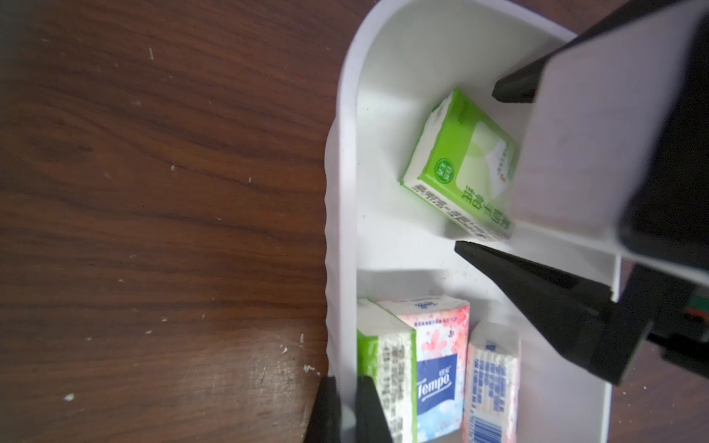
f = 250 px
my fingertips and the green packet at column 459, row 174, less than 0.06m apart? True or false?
false

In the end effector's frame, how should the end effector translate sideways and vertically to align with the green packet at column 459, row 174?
right: 0.056m, then up: 0.056m

